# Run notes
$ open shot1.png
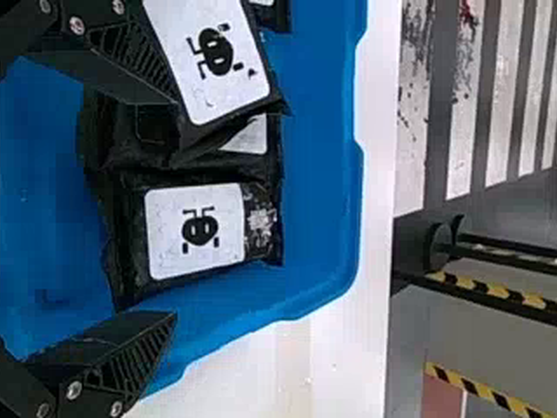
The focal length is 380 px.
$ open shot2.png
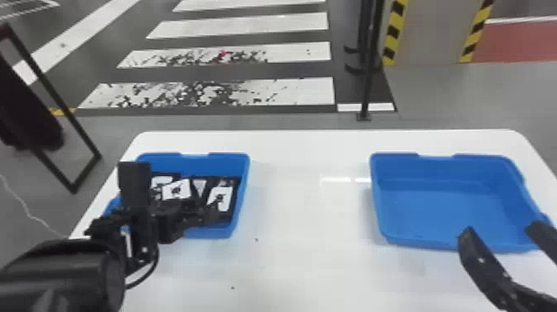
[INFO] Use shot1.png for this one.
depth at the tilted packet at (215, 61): 0.213 metres
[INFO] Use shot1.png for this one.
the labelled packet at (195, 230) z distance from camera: 0.247 metres
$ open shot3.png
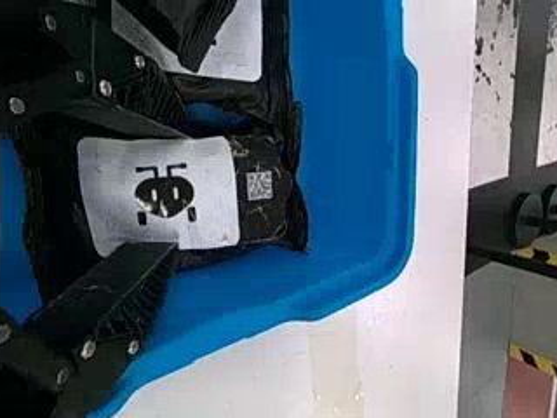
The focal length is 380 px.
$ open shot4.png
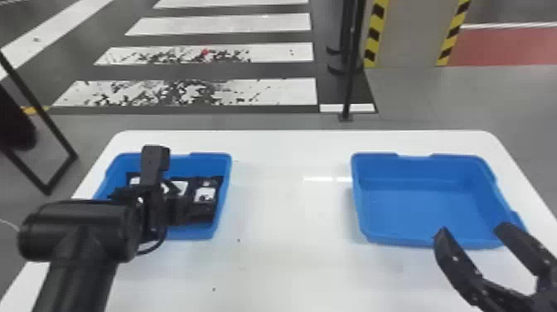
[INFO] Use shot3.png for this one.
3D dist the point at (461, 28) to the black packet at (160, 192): 0.304 metres
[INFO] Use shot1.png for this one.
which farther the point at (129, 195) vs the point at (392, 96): the point at (392, 96)
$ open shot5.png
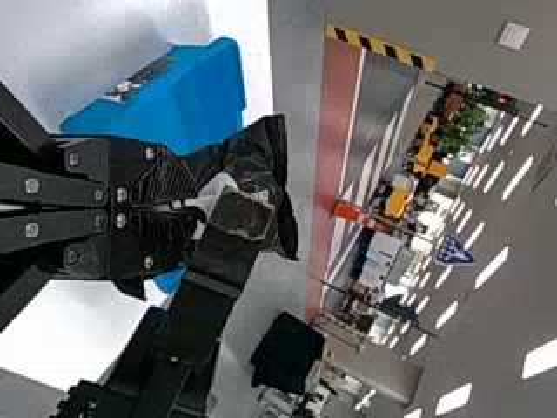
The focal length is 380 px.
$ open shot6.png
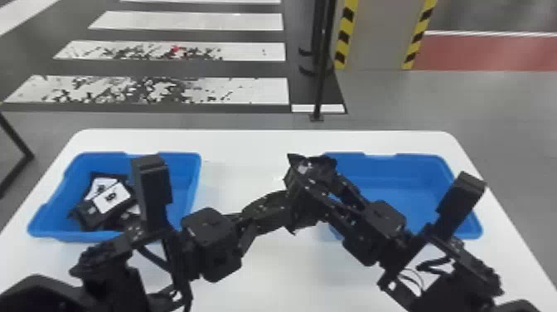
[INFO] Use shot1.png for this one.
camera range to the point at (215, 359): 0.321 metres
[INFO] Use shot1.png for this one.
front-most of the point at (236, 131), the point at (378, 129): the point at (236, 131)
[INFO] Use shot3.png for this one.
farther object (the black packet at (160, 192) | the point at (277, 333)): the point at (277, 333)
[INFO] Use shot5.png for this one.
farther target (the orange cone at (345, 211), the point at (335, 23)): the orange cone at (345, 211)
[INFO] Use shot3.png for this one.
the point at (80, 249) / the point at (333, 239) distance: 0.131 metres
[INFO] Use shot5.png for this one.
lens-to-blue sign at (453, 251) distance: 4.835 metres
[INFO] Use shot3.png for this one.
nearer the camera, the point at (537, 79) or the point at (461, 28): the point at (461, 28)
